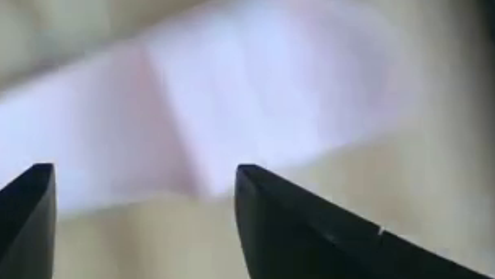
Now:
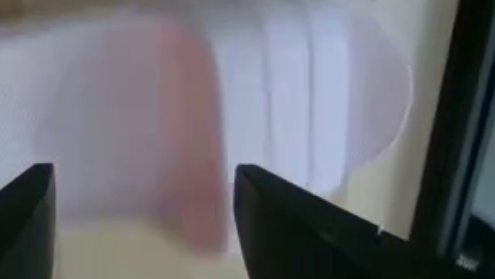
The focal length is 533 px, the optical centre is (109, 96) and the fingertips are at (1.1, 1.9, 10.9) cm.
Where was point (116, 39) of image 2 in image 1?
[113, 71]
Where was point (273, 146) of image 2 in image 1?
[226, 124]
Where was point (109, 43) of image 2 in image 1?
[110, 74]
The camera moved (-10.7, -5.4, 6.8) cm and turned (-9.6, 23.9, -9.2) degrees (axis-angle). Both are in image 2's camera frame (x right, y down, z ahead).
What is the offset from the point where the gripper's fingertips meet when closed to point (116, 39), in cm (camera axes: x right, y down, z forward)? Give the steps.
Match in image 1: (113, 71)
Lens distortion: small
Without the rotation = (113, 71) rotated by (9.6, -23.9, 9.2) degrees = (-112, -46)
Disparity in x = -112 - 116 = -228 px
Pixels from centre = -112 - 109 = -221 px
Depth = (focal length * move right - pixels from centre * move ahead) / disparity = (533 * (-10.7) - (-221) * 6.8) / (-228) = (-5703.1 - (-1502.8)) / (-228) = -4200.3 / (-228) = 18.4 cm
Right of the camera = (x - centre x) * depth / focal length = (116 - 109) * 18.4 / 533 = 0.2 cm
Down from the camera = (y - centre y) * depth / focal length = (39 - 96) * 18.4 / 533 = -2.0 cm
Offset = (right, down, depth) - fingertips = (0.2, -2.0, 18.4) - (1.1, 1.9, 10.9) = (-0.9, -3.9, 7.5) cm
Between the fingers? no
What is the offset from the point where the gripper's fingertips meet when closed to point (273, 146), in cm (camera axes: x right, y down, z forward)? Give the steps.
Match in image 1: (226, 124)
Lens distortion: small
Without the rotation = (226, 124) rotated by (9.6, -23.9, 9.2) degrees = (2, 34)
Disparity in x = 2 - 273 = -271 px
Pixels from centre = 2 - 109 = -107 px
Depth = (focal length * move right - pixels from centre * move ahead) / disparity = (533 * (-10.7) - (-107) * 6.8) / (-271) = (-5703.1 - (-727.6)) / (-271) = -4975.5 / (-271) = 18.4 cm
Right of the camera = (x - centre x) * depth / focal length = (273 - 109) * 18.4 / 533 = 5.7 cm
Down from the camera = (y - centre y) * depth / focal length = (146 - 96) * 18.4 / 533 = 1.7 cm
Offset = (right, down, depth) - fingertips = (5.7, 1.7, 18.4) - (1.1, 1.9, 10.9) = (4.6, -0.2, 7.5) cm
Between the fingers? no
